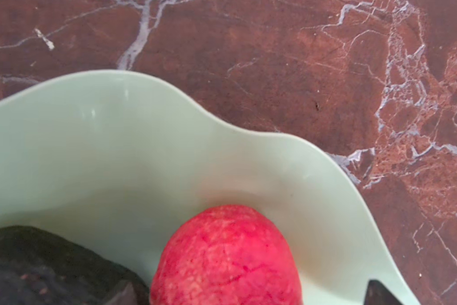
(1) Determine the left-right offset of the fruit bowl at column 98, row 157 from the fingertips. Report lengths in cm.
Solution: 5.4 cm to the left
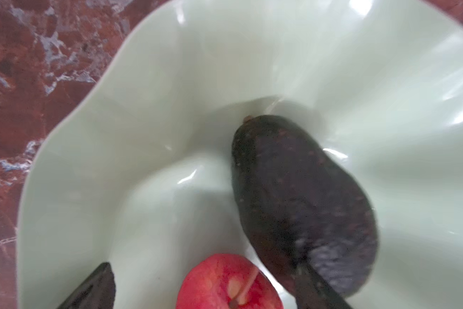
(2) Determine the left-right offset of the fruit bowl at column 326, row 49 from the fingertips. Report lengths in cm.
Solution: 5.7 cm to the right
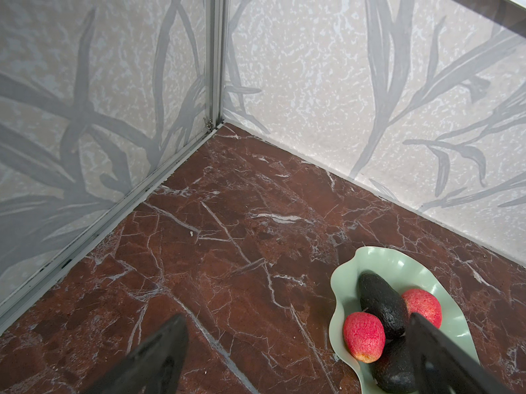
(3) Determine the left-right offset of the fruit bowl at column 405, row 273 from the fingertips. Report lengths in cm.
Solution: 19.3 cm to the right
